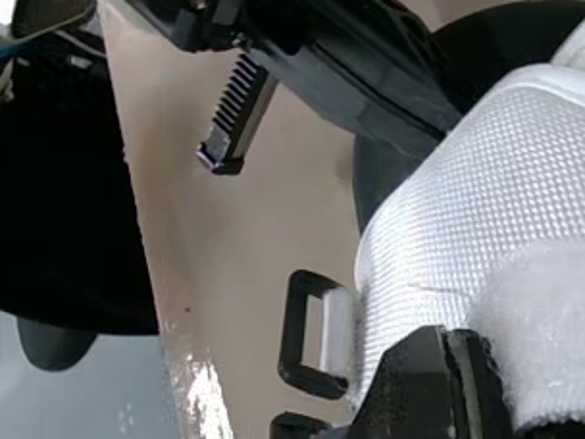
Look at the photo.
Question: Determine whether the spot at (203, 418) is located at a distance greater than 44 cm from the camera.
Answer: no

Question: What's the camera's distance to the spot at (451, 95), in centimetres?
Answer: Maybe 17.7 cm.

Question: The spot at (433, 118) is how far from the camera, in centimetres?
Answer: That's 17.9 cm.

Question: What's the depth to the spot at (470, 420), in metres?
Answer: Close to 0.062 m.

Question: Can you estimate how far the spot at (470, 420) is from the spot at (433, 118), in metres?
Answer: ~0.125 m

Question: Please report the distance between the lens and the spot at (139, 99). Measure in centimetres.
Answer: It's roughly 37.1 cm from the lens.

